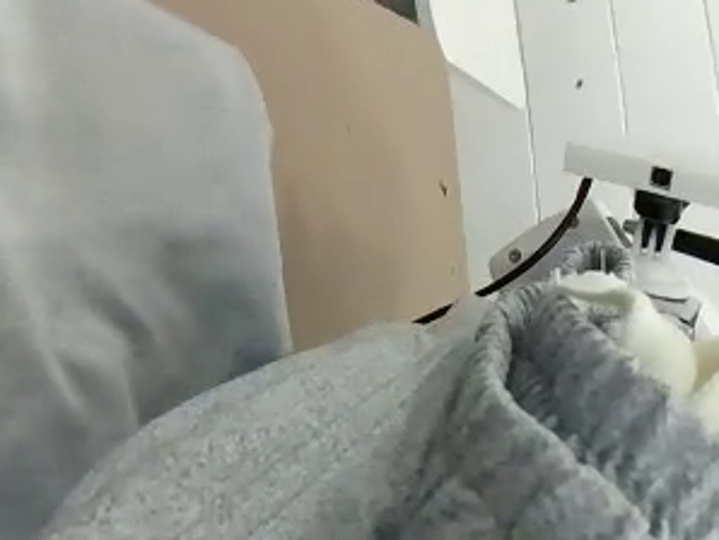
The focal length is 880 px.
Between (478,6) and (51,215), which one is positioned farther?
(478,6)

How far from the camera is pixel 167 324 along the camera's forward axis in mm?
306

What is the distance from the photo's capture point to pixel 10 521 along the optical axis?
21.9 centimetres

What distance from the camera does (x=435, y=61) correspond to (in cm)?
74.7

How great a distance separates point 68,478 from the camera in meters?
0.24

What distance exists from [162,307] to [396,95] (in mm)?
348

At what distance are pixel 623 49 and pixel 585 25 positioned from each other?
89 mm

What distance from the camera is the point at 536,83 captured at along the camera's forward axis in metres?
1.69

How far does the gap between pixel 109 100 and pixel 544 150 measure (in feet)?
4.94

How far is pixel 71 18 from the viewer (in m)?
0.26

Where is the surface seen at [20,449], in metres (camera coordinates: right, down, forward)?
(-0.094, 0.049, 0.226)

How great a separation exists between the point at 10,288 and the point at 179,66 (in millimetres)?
131

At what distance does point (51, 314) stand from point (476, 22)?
83.9cm

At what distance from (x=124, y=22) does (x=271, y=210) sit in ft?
0.41

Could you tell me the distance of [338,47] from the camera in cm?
50.2

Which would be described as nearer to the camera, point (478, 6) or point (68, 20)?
point (68, 20)

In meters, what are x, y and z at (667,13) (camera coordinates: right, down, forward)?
(0.608, -0.511, 1.605)

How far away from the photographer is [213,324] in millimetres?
336

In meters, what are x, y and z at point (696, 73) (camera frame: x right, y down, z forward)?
(0.665, -0.394, 1.612)

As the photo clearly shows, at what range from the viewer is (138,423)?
281 millimetres
